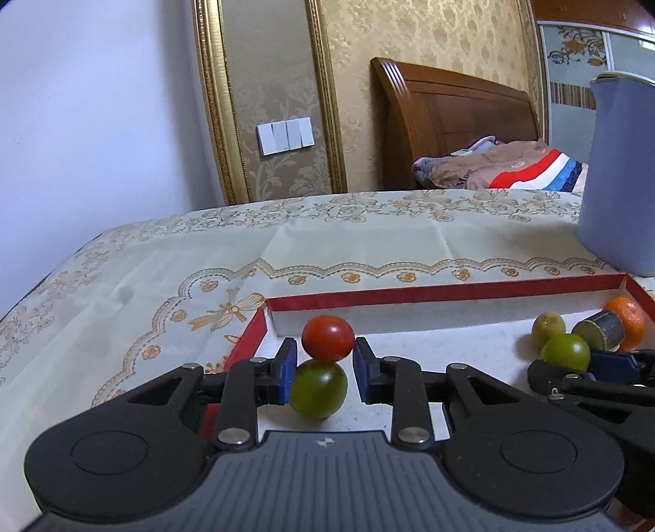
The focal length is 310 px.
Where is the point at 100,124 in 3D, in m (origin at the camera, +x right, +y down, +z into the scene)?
(-0.591, -0.388, 0.574)

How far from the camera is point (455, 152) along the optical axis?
3.829ft

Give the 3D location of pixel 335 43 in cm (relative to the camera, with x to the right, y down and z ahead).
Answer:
(3.6, -79.1, 84.9)

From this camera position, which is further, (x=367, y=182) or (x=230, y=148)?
(x=367, y=182)

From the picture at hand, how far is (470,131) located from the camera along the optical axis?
1262 millimetres

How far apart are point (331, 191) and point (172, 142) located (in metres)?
0.534

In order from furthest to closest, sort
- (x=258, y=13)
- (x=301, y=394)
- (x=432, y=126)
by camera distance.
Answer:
(x=432, y=126)
(x=258, y=13)
(x=301, y=394)

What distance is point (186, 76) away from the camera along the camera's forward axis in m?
0.668

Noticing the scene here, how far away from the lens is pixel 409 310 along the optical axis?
0.209m

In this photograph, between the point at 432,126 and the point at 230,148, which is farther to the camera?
the point at 432,126

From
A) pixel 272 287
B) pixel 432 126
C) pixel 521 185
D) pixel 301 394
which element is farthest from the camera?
pixel 432 126

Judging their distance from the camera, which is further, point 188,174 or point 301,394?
point 188,174

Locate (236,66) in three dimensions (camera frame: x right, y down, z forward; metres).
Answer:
(-0.240, -0.556, 0.669)

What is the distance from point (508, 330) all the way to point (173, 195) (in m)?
0.860

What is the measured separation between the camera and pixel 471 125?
49.46 inches

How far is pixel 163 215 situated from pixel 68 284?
450 mm

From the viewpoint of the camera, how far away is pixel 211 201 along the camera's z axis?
86.6cm

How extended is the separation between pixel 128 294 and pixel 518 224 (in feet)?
1.689

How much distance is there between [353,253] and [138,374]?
0.814 ft

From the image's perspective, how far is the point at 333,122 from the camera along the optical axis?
2.953 ft

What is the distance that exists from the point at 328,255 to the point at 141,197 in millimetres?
667

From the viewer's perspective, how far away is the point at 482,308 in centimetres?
20.2

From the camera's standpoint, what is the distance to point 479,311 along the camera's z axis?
0.667 ft
